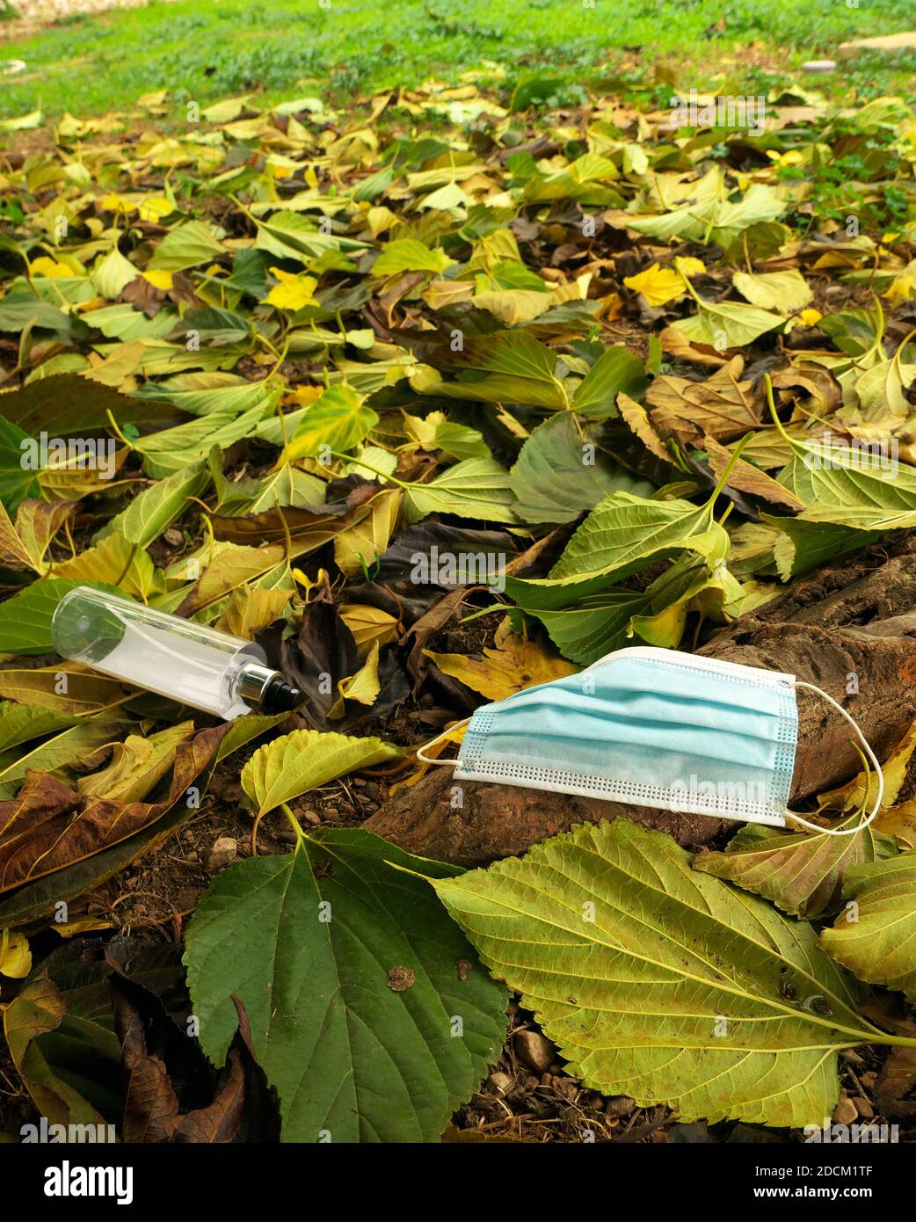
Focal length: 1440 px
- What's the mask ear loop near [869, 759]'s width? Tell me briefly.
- About 0.050 meters across.
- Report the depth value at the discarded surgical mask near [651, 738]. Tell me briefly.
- Depth: 0.728 meters.
